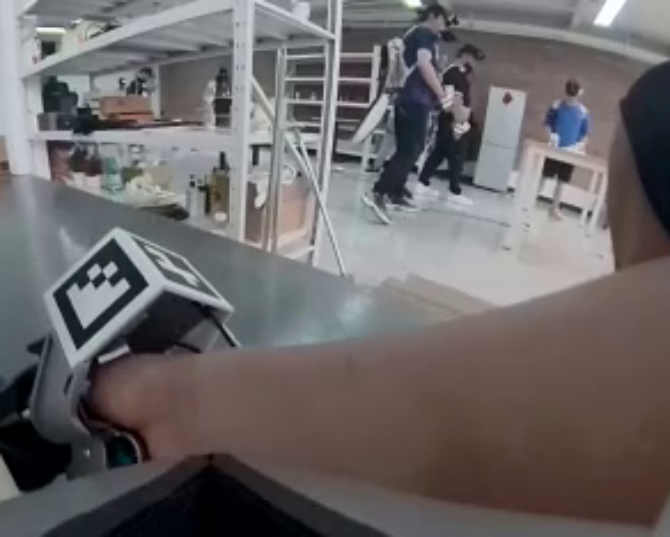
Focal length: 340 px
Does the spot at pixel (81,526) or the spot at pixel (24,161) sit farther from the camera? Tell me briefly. The farther one is the spot at pixel (24,161).
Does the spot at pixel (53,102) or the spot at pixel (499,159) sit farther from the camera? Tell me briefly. The farther one is the spot at pixel (499,159).
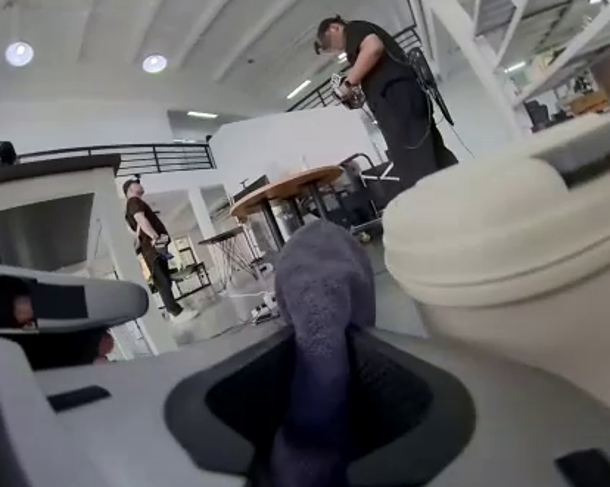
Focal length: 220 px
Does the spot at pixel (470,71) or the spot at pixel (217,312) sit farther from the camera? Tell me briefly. The farther one is the spot at pixel (470,71).
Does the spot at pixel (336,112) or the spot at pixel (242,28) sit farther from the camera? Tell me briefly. The farther one is the spot at pixel (242,28).
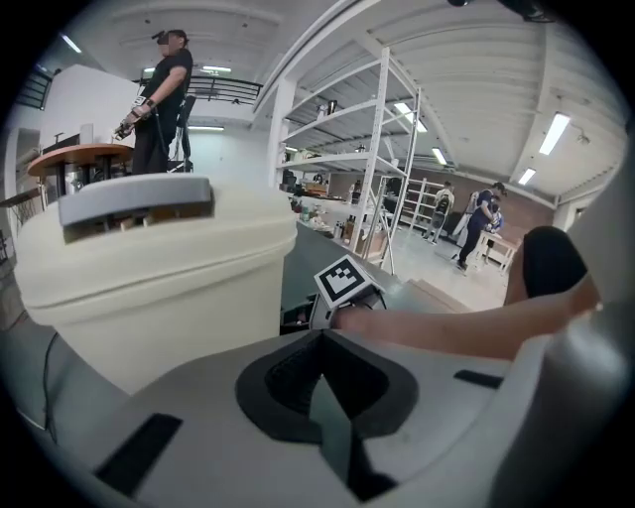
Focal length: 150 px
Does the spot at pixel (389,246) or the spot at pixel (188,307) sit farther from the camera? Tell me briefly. The farther one is the spot at pixel (389,246).
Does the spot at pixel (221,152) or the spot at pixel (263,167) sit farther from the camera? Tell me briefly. The farther one is the spot at pixel (263,167).
